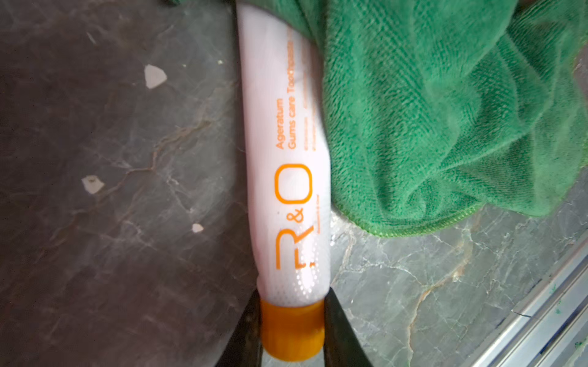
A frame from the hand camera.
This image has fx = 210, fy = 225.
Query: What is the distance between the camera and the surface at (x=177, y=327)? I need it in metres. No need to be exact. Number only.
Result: 0.10
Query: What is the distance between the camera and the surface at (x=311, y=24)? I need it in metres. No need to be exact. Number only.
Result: 0.08
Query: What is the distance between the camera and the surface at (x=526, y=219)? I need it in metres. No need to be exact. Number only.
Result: 0.14
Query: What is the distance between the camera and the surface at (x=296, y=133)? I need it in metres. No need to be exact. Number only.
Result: 0.08
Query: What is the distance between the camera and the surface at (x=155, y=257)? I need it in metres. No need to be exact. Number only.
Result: 0.09
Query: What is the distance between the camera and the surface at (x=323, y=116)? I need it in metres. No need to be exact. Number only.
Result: 0.08
